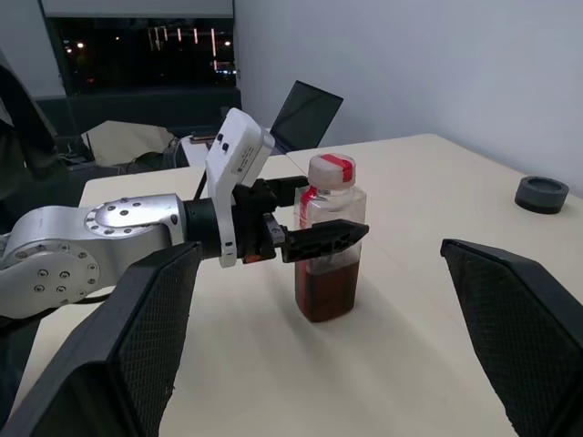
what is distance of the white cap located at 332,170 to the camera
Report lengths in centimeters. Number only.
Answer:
25.9
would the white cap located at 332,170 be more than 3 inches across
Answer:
no
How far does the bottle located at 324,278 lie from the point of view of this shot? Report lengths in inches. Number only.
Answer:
12.0
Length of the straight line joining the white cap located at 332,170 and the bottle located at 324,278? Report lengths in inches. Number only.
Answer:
3.8
